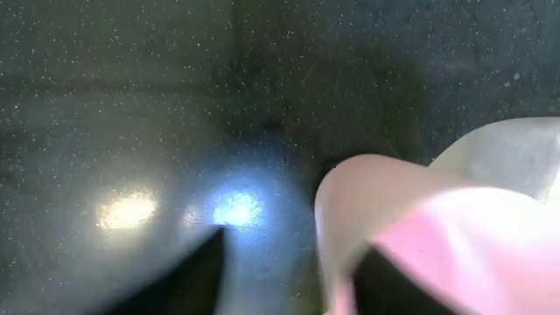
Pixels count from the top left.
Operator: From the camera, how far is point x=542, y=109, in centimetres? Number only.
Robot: 17.5
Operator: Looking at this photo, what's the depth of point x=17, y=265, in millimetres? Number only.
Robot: 133
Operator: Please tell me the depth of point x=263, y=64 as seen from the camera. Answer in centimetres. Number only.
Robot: 13.2
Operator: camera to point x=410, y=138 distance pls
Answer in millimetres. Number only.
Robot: 160
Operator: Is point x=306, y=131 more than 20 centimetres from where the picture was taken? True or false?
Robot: False
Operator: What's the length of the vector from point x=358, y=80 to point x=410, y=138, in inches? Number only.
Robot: 1.9
